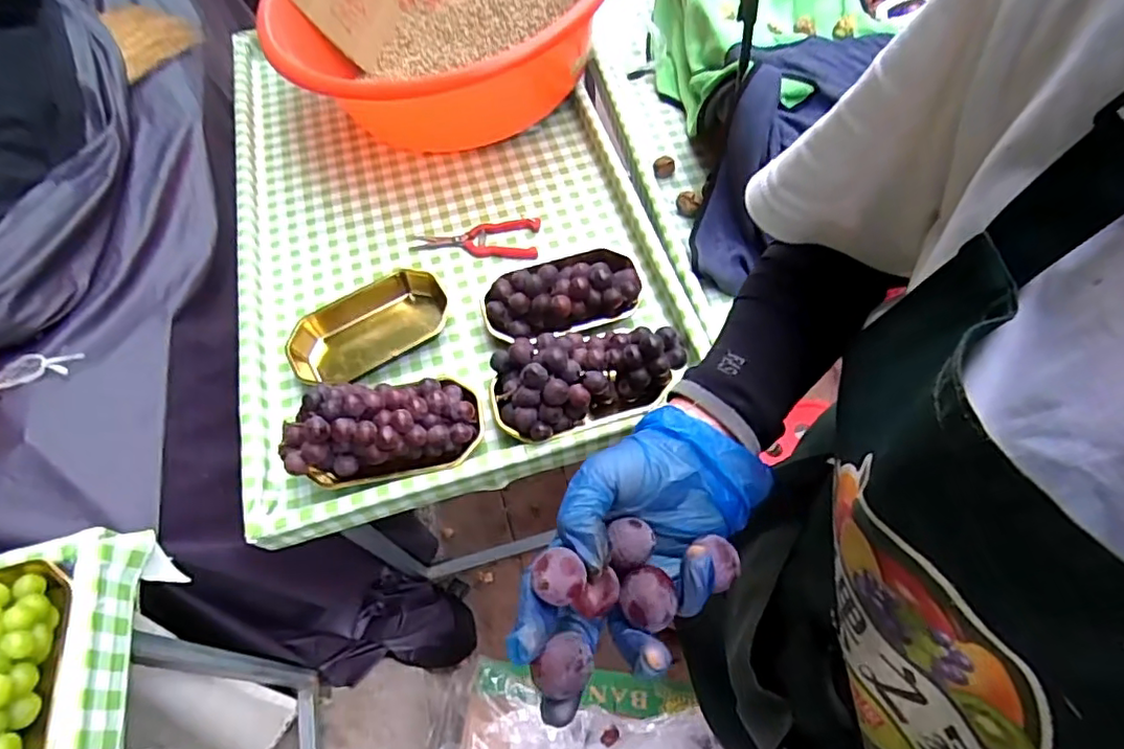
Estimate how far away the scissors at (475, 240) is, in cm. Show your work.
Edges: (410, 247), (536, 247)
True span across the line of sight ≈ 19.5 cm
Apparent span = 536 − 410 = 126 px
Focal length ≈ 620 px
Depth = focal length × true span / apparent span = 620 × 19.5 / 126 = 96.0 cm
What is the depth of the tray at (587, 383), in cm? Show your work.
Edges: (490, 366), (686, 352)
True span across the line of sight ≈ 24.7 cm
Apparent span = √((686 − 490)² + (366 − 352)²) = 196 px
Depth = focal length × true span / apparent span = 620 × 24.7 / 196 = 78.1 cm
